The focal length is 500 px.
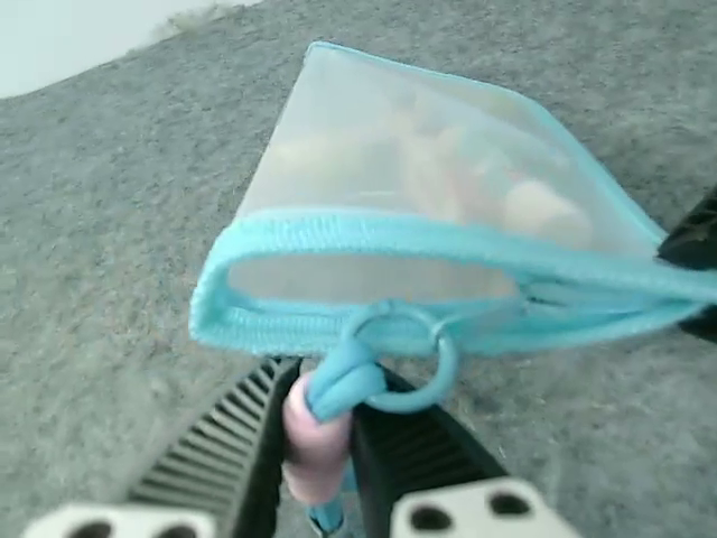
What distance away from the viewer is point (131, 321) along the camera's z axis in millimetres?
234

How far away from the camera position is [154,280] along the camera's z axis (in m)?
0.245

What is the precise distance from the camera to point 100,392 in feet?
0.709

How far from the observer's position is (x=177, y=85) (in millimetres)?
331

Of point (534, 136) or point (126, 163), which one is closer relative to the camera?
point (534, 136)

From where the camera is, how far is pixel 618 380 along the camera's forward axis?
183 millimetres

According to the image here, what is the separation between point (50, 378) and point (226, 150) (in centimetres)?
14.6

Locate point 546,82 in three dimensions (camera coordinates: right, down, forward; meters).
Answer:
(0.102, -0.100, 0.273)

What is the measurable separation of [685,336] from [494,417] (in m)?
0.077

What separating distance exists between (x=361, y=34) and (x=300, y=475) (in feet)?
0.964

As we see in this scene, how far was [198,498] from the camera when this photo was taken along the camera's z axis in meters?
0.078

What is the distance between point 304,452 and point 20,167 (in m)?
0.301

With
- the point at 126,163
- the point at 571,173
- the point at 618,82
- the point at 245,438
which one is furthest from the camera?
the point at 126,163

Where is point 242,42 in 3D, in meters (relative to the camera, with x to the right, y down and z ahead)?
(-0.077, -0.155, 0.347)

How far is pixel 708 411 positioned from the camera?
0.172 metres

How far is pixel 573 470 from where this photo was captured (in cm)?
16.9

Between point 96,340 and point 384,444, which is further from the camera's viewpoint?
point 96,340

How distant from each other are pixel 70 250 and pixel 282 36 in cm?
19.4

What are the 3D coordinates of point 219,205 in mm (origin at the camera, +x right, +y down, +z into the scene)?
(-72, -33, 265)

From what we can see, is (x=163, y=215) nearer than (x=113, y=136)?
Yes

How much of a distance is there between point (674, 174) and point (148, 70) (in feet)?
1.057

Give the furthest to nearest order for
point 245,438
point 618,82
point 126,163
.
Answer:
point 126,163 > point 618,82 > point 245,438

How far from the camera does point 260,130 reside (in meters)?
0.293
